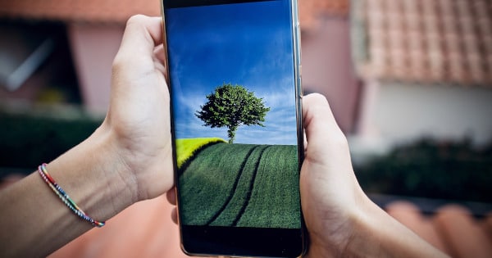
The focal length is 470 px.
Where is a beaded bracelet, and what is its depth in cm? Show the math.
Location: (66, 196)
Opposite edges: (38, 167), (97, 227)
Span in the image = sqrt((97 - 38)^2 + (227 - 167)^2) = 84 px
Real span: about 5.1 cm
Distance = focal length * real span / span in the image = 470 * 5.1 / 84 = 28.5 cm
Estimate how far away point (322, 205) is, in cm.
27.9
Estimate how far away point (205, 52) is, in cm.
27.4
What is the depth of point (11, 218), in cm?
27.5
